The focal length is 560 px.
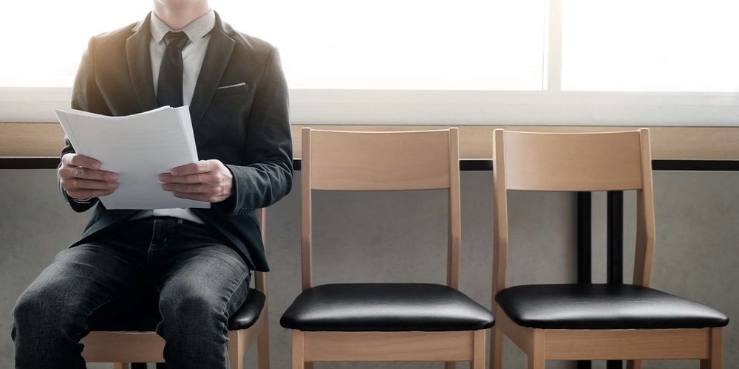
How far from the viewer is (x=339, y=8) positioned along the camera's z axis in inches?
77.9

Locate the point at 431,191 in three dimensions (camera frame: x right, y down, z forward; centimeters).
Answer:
(22, 2, 194)

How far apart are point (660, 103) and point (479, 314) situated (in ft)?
3.84

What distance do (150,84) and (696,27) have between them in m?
1.87

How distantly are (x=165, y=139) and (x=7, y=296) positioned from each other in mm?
1386

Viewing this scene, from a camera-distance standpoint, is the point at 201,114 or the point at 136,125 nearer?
the point at 136,125

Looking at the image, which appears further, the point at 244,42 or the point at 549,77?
the point at 549,77

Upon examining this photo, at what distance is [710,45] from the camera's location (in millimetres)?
2016

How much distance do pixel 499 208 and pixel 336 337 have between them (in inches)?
23.9

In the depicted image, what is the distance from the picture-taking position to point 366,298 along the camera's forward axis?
1295 mm

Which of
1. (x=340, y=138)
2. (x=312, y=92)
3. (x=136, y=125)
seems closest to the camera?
(x=136, y=125)

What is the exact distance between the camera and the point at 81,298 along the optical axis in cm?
108

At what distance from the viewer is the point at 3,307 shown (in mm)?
1926

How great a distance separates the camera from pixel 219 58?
4.40 feet

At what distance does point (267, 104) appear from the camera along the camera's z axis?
4.48 ft

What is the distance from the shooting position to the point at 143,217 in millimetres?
1283

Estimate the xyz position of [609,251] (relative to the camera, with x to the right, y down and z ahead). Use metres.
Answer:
(0.75, 0.21, 1.73)

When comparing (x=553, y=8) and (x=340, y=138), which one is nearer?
(x=340, y=138)

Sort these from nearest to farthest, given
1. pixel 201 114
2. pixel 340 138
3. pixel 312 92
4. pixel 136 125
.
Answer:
pixel 136 125 < pixel 201 114 < pixel 340 138 < pixel 312 92

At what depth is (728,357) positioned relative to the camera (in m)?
2.01

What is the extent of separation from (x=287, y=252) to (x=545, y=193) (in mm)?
925

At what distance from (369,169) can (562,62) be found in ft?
2.89

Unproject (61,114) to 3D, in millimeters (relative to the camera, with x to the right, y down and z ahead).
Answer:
(-530, -121, 957)
